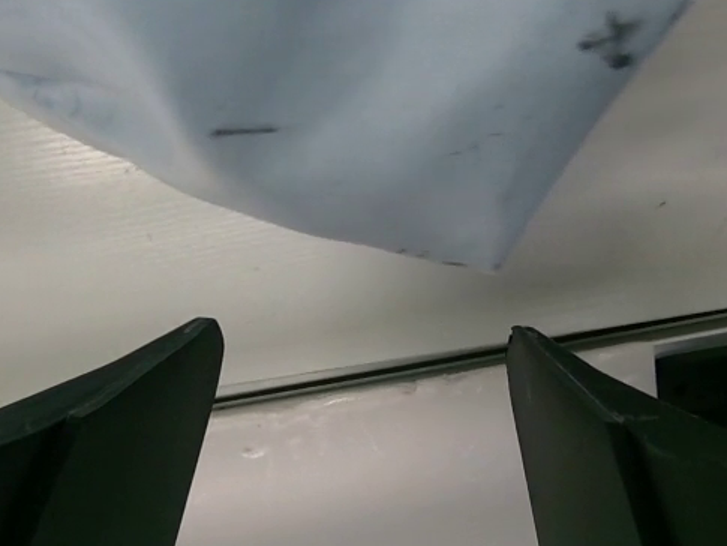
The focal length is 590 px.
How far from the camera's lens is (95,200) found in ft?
0.99

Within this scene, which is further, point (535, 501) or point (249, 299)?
point (249, 299)

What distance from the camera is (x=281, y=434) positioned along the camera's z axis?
0.32 m

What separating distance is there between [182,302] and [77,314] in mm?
57

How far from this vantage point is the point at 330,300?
1.009 ft

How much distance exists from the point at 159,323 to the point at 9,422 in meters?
0.24

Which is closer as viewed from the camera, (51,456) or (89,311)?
(51,456)

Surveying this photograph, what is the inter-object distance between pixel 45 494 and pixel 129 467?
2.5cm

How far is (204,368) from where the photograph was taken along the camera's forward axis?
14.1 centimetres

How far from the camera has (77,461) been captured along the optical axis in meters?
0.08

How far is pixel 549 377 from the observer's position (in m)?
0.11

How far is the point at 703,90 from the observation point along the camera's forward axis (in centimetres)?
27.6

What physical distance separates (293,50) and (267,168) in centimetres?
3.4

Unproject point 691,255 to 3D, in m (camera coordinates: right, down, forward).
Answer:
(0.168, -0.009, 0.294)

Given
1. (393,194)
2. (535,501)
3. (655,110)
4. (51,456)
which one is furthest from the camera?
(655,110)

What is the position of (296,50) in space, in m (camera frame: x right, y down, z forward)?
(-0.016, -0.054, 0.143)

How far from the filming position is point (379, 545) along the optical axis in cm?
33.4

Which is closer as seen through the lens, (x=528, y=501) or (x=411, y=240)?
(x=411, y=240)

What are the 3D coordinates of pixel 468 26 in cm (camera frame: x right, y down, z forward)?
(2.3, -5.5, 13.0)

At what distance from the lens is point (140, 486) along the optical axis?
105 millimetres

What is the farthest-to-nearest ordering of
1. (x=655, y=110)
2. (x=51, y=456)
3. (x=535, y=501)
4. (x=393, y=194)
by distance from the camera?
(x=655, y=110) > (x=393, y=194) > (x=535, y=501) > (x=51, y=456)

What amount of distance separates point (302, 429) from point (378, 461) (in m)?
0.04

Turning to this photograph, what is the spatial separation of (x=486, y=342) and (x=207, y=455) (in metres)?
0.16
